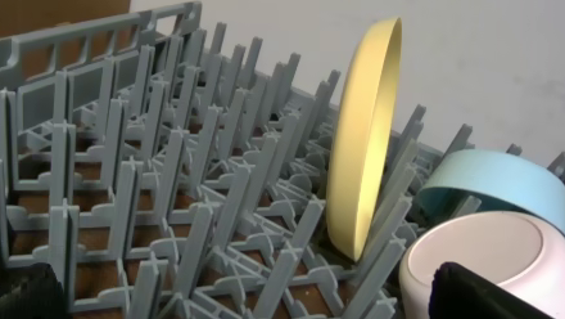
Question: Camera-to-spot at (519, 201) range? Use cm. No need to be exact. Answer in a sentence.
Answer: That's 32 centimeters.

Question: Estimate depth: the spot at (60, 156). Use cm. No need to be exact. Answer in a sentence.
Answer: I'd say 25 centimeters.

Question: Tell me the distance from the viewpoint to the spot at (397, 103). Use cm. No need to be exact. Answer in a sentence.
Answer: That's 59 centimeters.

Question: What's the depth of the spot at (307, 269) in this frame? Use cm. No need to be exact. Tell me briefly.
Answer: About 34 centimeters from the camera.

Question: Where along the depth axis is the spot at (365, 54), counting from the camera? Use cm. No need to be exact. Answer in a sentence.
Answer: It's roughly 26 centimeters from the lens.

